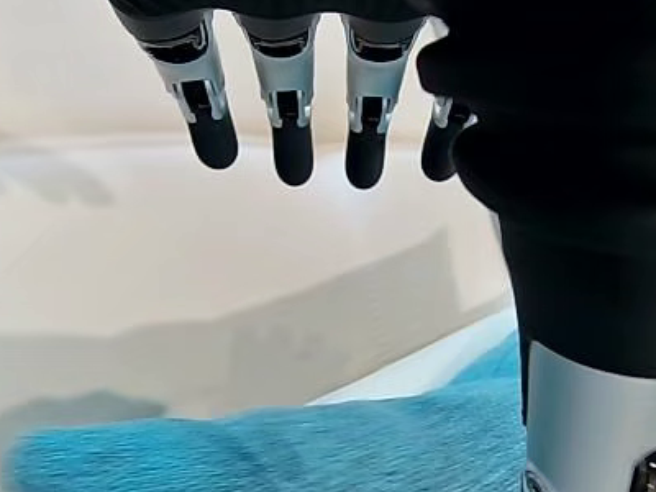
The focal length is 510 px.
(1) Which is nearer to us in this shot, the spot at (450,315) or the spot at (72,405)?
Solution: The spot at (72,405).
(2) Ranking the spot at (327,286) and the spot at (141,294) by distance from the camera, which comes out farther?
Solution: The spot at (327,286).
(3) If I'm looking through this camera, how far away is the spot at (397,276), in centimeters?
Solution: Roughly 40.0 centimetres.
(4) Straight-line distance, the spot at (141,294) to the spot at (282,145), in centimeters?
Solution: Roughly 12.7 centimetres.
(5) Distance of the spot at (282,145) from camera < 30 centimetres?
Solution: Yes.
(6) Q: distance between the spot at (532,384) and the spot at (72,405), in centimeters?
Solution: Roughly 23.1 centimetres.
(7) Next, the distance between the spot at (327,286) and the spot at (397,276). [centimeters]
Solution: Roughly 7.6 centimetres.
